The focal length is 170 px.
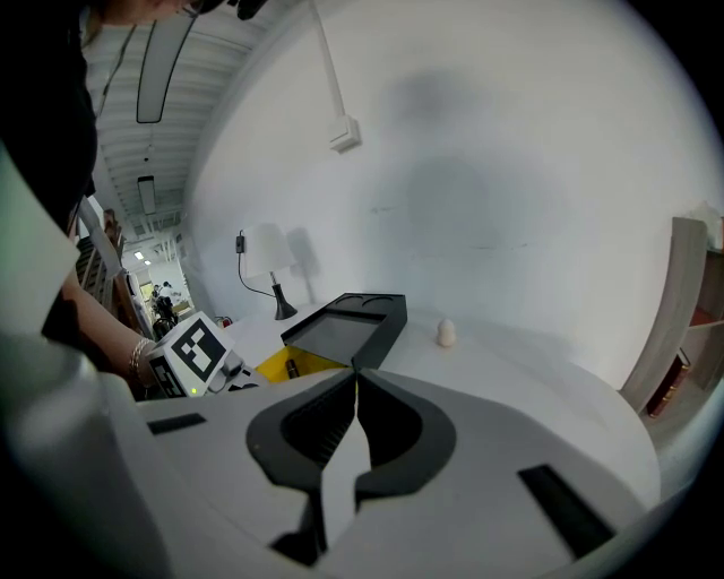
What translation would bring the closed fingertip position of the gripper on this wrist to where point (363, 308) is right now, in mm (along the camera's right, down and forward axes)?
(16, 8, 319)

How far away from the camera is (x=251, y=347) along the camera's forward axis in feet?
1.521

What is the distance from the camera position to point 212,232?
132.0 cm

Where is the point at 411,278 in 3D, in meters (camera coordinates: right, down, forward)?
(0.156, -0.017, 0.506)

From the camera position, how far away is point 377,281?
1.877 ft

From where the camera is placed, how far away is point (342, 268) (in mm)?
632

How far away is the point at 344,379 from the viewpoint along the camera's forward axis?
9.9cm

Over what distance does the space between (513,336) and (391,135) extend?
60.4cm

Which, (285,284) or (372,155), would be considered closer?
(372,155)

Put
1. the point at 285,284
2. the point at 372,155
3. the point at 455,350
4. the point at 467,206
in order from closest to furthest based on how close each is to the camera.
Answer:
the point at 455,350 < the point at 467,206 < the point at 372,155 < the point at 285,284

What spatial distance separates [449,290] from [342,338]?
330mm

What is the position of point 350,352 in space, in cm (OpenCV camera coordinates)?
(-1.8, 12.3, 29.3)

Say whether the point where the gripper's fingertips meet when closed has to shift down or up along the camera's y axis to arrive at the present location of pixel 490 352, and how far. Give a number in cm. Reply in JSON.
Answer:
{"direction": "down", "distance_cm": 8.6}

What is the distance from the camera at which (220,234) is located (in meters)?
1.209

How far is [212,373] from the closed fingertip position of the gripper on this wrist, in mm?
162

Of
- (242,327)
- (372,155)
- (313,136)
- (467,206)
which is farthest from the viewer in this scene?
(242,327)

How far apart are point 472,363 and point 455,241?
29.9 cm

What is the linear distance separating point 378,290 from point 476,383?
40.4cm

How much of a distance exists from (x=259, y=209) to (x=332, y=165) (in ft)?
1.725

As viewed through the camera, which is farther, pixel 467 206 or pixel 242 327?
pixel 242 327

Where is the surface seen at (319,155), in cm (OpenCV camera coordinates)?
(-14.5, -46.2, 51.7)

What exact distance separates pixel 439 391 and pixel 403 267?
45.7cm

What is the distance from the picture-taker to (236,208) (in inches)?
36.43

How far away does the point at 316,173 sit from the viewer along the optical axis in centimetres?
55.0

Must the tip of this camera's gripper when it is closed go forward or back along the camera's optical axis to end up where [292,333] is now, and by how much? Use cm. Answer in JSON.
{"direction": "forward", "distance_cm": 27.1}

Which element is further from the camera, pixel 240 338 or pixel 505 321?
pixel 240 338

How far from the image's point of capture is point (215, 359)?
0.487ft
